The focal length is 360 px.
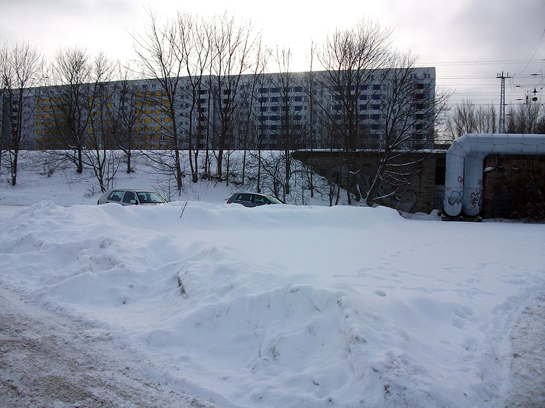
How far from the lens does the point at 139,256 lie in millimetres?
7070

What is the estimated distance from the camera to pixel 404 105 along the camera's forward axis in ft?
81.9

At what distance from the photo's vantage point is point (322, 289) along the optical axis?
458 cm

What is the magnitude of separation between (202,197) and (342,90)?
43.5 ft

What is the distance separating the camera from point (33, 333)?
14.6ft

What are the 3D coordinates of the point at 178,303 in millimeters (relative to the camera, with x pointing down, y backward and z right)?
(1462, -5332, -1383)

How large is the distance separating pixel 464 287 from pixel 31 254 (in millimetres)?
8203

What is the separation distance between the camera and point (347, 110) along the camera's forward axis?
2472 centimetres

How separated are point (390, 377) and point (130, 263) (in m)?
5.13

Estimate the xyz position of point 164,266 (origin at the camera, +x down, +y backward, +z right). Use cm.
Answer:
(117, -675, -202)

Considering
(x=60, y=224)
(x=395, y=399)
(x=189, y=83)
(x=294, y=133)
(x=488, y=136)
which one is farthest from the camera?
(x=189, y=83)

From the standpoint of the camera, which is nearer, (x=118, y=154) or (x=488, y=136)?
(x=488, y=136)

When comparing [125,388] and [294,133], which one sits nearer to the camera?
[125,388]

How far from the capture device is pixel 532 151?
2236 centimetres

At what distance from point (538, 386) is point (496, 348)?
2.39 feet

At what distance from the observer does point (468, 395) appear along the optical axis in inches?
124

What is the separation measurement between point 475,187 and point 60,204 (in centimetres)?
2894

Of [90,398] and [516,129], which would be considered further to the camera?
[516,129]

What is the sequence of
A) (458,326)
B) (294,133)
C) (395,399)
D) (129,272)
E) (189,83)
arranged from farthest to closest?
(189,83), (294,133), (129,272), (458,326), (395,399)

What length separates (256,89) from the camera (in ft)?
132

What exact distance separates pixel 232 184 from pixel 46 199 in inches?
567

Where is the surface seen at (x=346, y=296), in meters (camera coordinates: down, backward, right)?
(1.11, -4.34, 0.89)

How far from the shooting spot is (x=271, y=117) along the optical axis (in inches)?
1671
